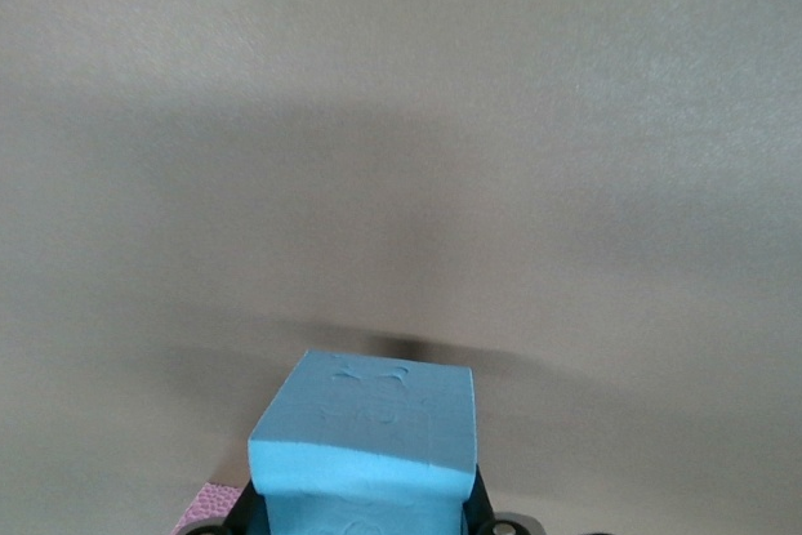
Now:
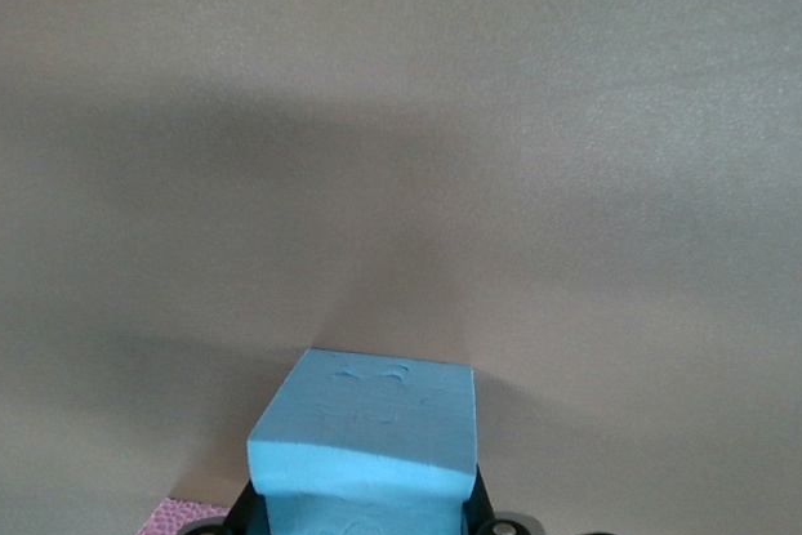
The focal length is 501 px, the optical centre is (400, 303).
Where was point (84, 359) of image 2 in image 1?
[140, 365]
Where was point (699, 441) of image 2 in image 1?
[654, 433]
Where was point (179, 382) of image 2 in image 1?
[220, 385]
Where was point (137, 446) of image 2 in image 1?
[183, 439]
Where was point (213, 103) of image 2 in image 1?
[251, 160]
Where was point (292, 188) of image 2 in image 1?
[314, 227]
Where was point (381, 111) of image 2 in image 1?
[386, 166]
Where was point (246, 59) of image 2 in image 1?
[278, 126]
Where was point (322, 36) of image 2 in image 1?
[339, 108]
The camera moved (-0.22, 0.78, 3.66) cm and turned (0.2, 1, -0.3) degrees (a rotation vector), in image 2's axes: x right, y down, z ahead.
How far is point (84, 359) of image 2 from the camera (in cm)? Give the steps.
Match in image 1: (140, 365)
Lens distortion: small
With the camera's turn undone = (140, 365) rotated by (-0.2, -1, 0.3) degrees = (128, 366)
Parallax in x = 128 − 84 = 44 px
Pixels from centre = 128 − 400 = -272 px
Depth = (focal length × move right − pixels from centre × move ahead) ÷ parallax = (501 × (-0.22) − (-272) × 3.66) ÷ 44 = (-110.22 − (-995.52)) ÷ 44 = 885.3 ÷ 44 = 20.1 cm
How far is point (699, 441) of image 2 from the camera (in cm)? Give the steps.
Match in image 1: (654, 433)
Lens distortion: small
With the camera's turn undone = (654, 433) rotated by (-0.2, -1, 0.3) degrees = (643, 435)
Parallax in x = 643 − 699 = -56 px
Pixels from centre = 643 − 400 = 243 px
Depth = (focal length × move right − pixels from centre × move ahead) ÷ parallax = (501 × (-0.22) − 243 × 3.66) ÷ (-56) = (-110.22 − 889.38) ÷ (-56) = -999.6 ÷ (-56) = 17.9 cm
